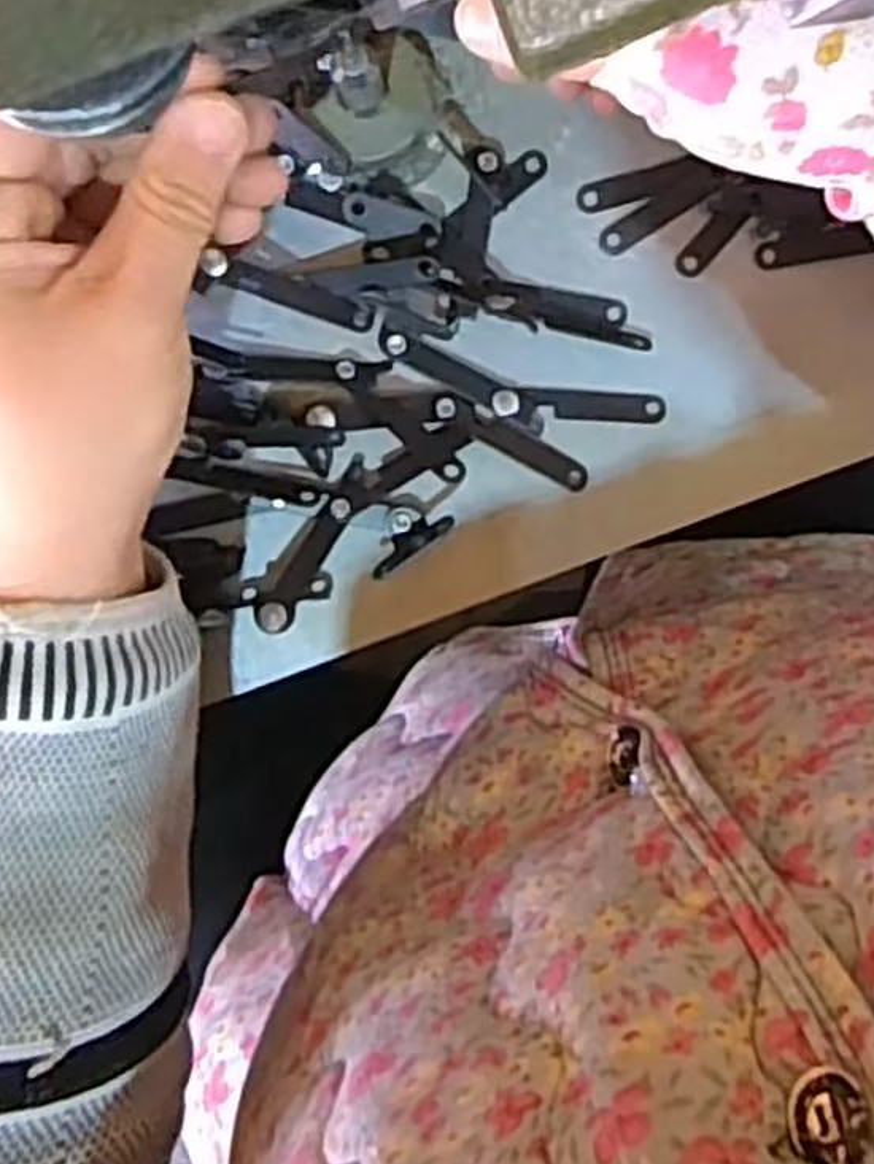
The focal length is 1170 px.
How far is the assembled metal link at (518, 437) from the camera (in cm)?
35.2
